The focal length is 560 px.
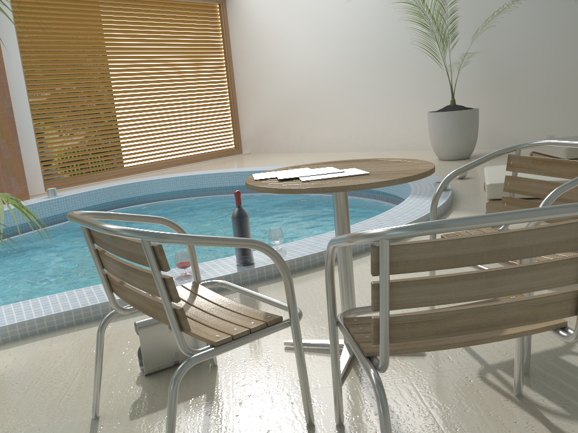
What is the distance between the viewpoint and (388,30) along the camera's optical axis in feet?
28.8

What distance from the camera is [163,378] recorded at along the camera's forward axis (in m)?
2.16

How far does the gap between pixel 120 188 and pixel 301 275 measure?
16.6 feet

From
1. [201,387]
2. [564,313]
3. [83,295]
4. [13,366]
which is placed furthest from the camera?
[83,295]

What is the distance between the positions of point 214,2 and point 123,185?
4687mm

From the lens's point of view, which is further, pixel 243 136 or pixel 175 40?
pixel 243 136

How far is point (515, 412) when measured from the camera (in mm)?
1734

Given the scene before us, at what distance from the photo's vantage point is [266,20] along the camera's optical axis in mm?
10249

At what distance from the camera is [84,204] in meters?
7.27

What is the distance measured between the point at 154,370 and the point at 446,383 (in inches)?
43.1

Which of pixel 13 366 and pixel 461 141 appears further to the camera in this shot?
pixel 461 141

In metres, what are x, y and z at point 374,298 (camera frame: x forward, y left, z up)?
(1.27, -0.19, -0.18)

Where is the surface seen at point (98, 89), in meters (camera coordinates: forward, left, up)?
(9.13, 3.09, 2.06)

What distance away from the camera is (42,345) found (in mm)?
2593

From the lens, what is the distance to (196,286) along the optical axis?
206 cm

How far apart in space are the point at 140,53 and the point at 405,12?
446 cm

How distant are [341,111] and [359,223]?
593cm

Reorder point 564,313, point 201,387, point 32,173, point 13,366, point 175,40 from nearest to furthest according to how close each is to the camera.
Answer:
1. point 564,313
2. point 201,387
3. point 13,366
4. point 32,173
5. point 175,40

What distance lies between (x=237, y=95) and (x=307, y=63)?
1.84m

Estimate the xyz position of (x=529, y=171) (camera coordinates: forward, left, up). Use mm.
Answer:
(2353, -1000, 189)

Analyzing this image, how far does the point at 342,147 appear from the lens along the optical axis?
32.2 ft

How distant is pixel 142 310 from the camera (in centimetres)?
168
